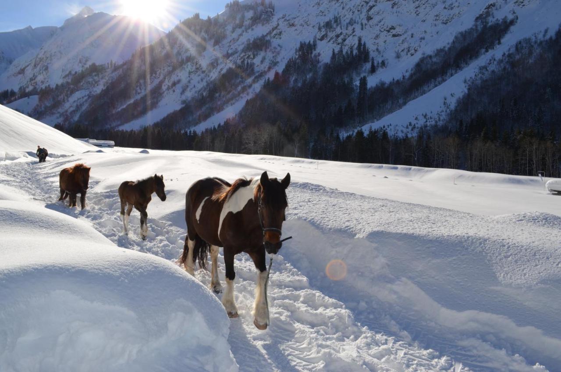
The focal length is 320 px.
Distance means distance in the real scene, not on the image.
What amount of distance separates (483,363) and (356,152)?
2627 inches

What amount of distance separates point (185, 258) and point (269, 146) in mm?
68282

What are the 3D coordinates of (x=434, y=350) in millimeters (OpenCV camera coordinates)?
(1962, 2090, 4109)

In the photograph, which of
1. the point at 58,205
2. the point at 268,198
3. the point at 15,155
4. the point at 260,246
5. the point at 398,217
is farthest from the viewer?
the point at 15,155

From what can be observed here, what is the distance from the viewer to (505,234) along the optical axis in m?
6.03

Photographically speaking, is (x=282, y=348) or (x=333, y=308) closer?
(x=282, y=348)

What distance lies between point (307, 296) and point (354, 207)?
4.18 meters

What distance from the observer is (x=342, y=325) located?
4.48 m

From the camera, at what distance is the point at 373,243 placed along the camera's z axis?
20.2 ft

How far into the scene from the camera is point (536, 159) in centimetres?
5209

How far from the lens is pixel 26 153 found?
30188 millimetres

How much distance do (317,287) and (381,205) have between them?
14.4 feet

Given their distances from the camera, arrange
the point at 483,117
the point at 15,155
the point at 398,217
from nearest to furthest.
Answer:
1. the point at 398,217
2. the point at 15,155
3. the point at 483,117

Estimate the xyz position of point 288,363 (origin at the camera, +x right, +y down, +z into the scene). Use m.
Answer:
(0.09, 1.98, 3.62)

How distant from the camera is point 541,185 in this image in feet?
87.0

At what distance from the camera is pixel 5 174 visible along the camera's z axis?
16703 millimetres

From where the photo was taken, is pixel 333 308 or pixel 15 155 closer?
pixel 333 308

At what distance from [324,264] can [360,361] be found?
9.23ft

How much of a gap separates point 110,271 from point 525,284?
5333mm

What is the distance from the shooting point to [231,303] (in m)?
4.44

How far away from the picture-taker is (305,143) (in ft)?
242

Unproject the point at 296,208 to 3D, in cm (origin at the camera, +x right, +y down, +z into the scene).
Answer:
(44, 61, 898)

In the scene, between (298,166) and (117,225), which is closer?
(117,225)
